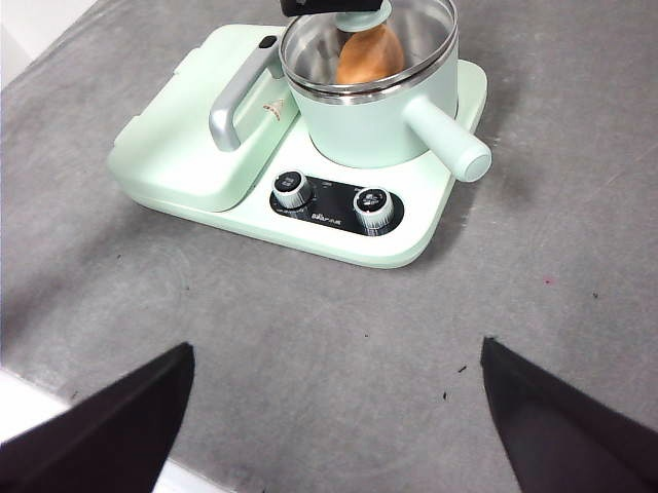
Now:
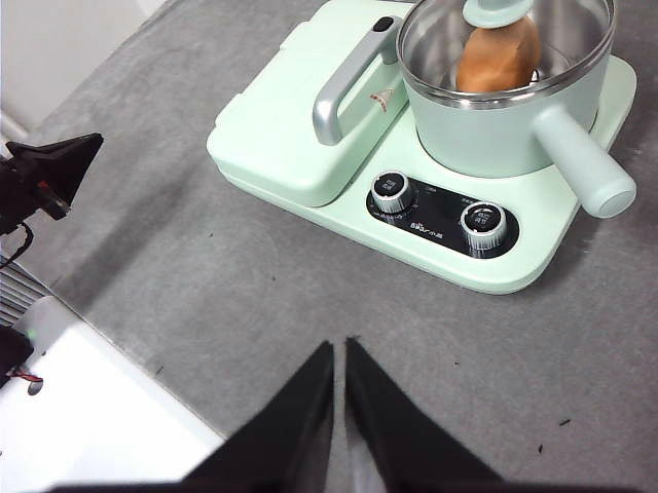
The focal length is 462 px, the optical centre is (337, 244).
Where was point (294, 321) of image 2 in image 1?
[212, 325]
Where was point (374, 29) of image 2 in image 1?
[260, 46]
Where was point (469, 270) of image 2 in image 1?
[367, 249]
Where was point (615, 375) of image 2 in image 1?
[498, 322]
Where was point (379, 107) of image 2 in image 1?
[273, 116]
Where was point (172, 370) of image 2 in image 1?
[87, 393]
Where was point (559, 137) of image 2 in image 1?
[424, 122]
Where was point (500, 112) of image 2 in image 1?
[375, 104]
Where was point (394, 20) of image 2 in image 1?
[277, 38]
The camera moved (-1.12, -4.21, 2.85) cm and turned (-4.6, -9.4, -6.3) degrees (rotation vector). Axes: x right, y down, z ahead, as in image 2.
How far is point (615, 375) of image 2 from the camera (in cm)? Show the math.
Match in image 1: (498, 322)
Lens distortion: small
Corrected for the turn = (498, 322) rotated by (4.6, 9.4, 6.3) degrees = (578, 311)
Disparity in y = 311 - 375 = -64 px
Pixels from centre = 311 - 244 = 67 px
Depth = (focal length * move down - pixels from centre * move ahead) / disparity = (462 * (-4.21) - 67 * 2.85) / (-64) = (-1945.02 - 190.95) / (-64) = -2135.97 / (-64) = 33.4 cm
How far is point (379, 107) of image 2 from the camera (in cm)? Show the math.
Match in image 1: (273, 116)
Lens distortion: small
Corrected for the turn = (273, 116) rotated by (4.6, 9.4, 6.3) degrees = (365, 74)
Disparity in y = 74 - 107 = -33 px
Pixels from centre = 74 - 244 = -170 px
Depth = (focal length * move down - pixels from centre * move ahead) / disparity = (462 * (-4.21) - (-170) * 2.85) / (-33) = (-1945.02 - (-484.5)) / (-33) = -1460.52 / (-33) = 44.3 cm
